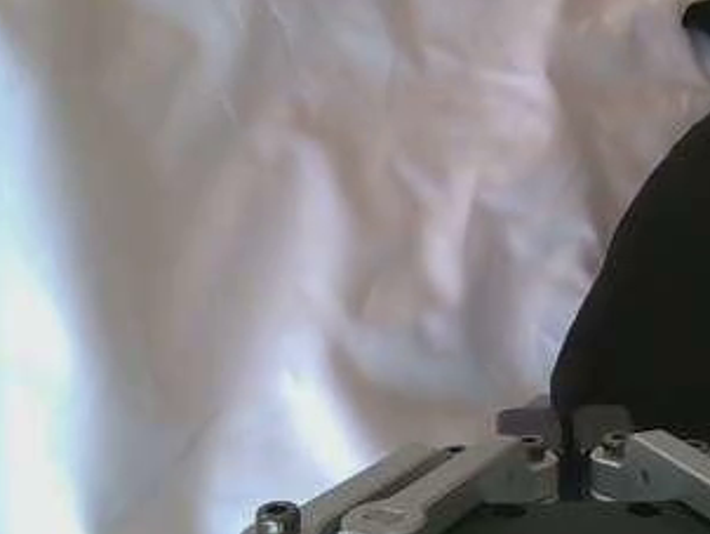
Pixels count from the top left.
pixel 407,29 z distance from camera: 0.452 m
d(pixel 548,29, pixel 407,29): 0.078 m
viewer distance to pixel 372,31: 0.436 m
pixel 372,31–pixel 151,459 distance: 0.232 m
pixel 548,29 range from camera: 0.471 m
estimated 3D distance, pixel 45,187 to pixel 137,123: 0.049 m
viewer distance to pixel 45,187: 0.315 m
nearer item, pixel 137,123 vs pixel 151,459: Pixel 151,459
